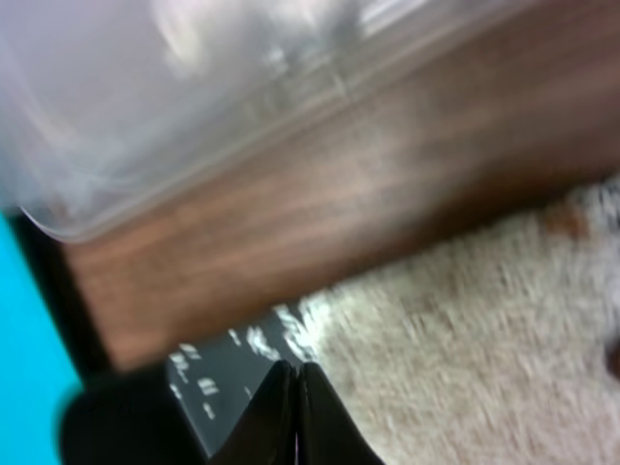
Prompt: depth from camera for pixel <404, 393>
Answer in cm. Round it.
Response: 12

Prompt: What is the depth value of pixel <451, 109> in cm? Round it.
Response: 11

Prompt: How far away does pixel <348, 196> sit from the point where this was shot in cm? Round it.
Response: 12

